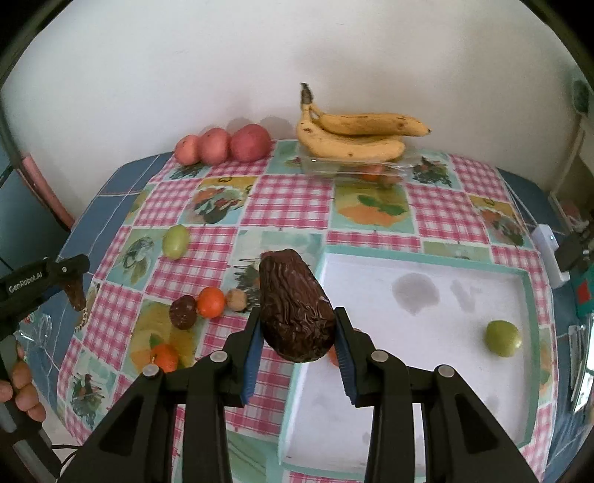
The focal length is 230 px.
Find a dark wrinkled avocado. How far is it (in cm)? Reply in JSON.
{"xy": [293, 308], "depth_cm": 9.6}
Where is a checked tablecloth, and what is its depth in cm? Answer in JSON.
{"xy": [290, 204], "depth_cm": 31.8}
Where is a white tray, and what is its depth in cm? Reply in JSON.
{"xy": [427, 353], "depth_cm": 18.9}
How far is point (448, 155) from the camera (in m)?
0.36
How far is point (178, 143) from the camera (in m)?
0.41
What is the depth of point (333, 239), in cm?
27.8
